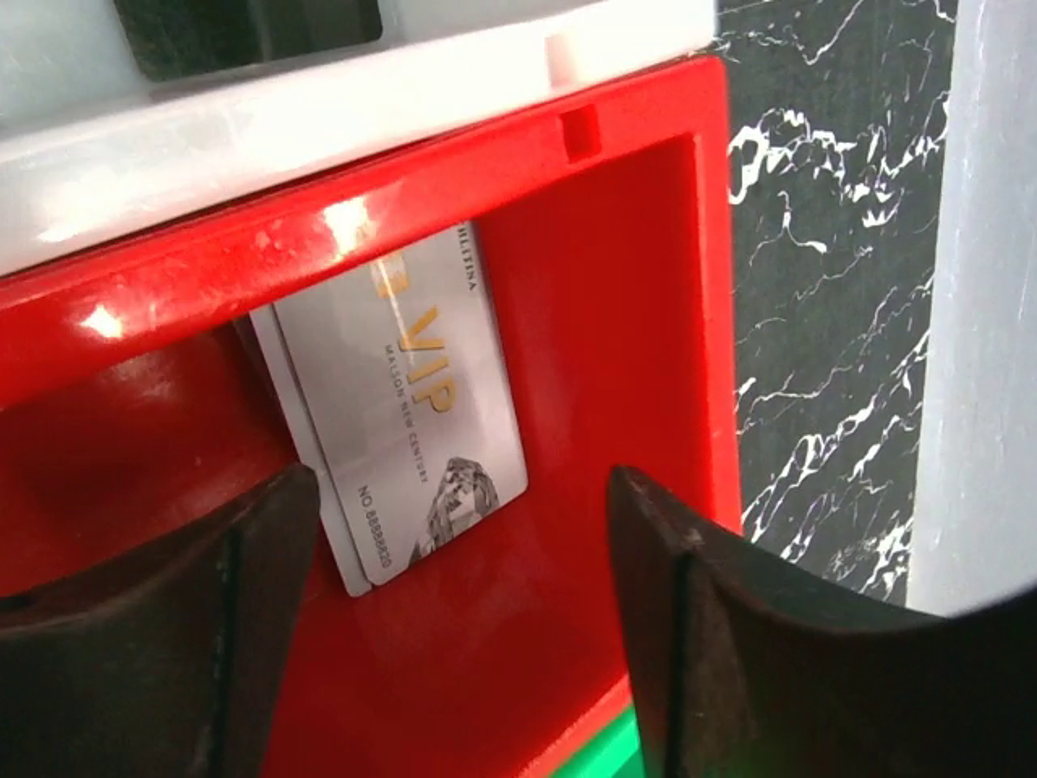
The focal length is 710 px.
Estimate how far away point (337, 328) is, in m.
0.154
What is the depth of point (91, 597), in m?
0.077
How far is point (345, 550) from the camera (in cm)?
17.5
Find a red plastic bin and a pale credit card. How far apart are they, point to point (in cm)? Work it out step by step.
Red plastic bin: pixel (26, 436), depth ≈ 13.4 cm
Pale credit card: pixel (379, 347), depth ≈ 16.3 cm
Difference in the image plane ≈ 6.6 cm
Depth difference = 16.3 - 13.4 = 2.9 cm
Distance = √(difference in the image plane² + depth difference²) = √(6.6² + 2.9²) = 7.2 cm
